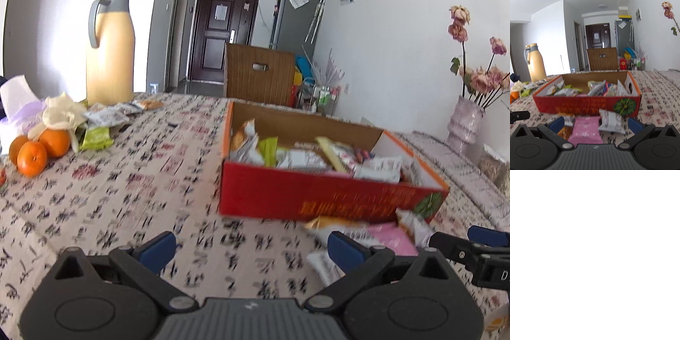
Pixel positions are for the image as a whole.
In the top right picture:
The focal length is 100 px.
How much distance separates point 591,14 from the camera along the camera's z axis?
3701 millimetres

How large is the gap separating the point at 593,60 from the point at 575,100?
1034 millimetres

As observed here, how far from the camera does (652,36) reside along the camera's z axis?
1304 millimetres

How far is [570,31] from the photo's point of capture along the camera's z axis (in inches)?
109.85

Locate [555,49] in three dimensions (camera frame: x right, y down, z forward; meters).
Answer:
(-1.212, -1.101, 2.696)

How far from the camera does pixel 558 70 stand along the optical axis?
294.9 centimetres

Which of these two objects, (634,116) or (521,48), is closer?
(634,116)

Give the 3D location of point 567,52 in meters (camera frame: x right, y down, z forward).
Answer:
(-0.805, -0.982, 2.722)

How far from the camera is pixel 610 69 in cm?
125.7

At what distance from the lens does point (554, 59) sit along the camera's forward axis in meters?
2.810

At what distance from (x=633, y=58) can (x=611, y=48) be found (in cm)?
108.7

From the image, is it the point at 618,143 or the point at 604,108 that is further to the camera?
the point at 604,108

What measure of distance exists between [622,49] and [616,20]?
3.313 ft

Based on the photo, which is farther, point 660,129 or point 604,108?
point 604,108

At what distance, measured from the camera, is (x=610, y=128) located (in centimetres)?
18.5

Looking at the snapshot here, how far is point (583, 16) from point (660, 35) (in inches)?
160.74

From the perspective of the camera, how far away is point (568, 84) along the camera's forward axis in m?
0.486
